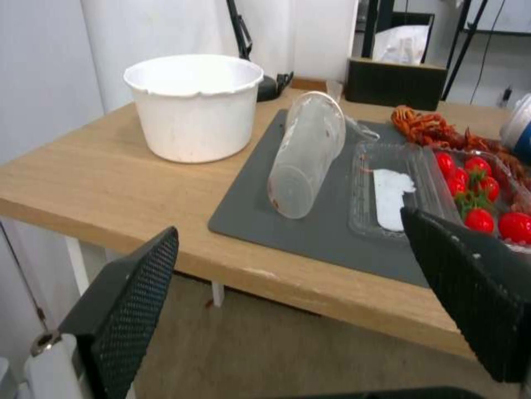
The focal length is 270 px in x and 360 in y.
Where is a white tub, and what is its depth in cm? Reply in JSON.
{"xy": [194, 98], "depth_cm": 36.4}
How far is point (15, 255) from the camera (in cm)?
92.1
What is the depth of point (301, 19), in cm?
72.8
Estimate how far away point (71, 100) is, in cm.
91.6
